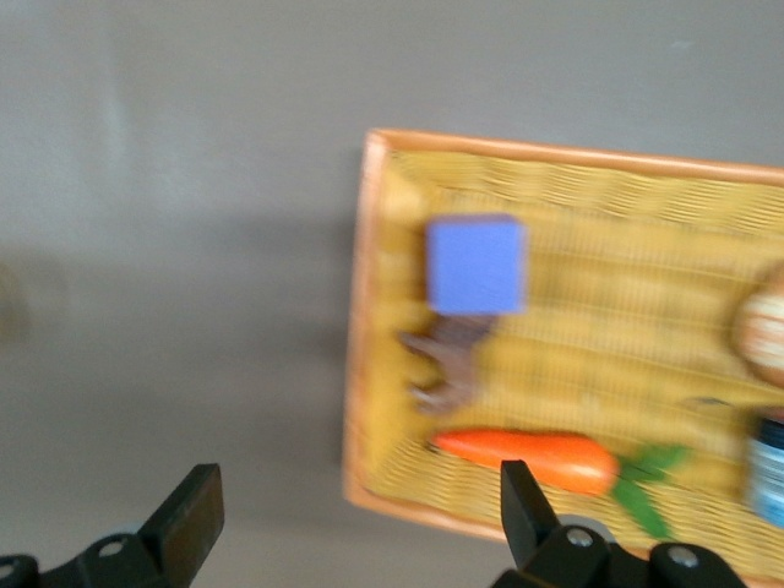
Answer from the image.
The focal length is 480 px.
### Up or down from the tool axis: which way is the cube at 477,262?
up

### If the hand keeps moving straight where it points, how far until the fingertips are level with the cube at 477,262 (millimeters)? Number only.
161

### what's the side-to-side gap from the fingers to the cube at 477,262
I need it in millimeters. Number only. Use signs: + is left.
-67

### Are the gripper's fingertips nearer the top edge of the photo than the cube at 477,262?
no

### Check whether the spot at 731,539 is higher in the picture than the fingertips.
no

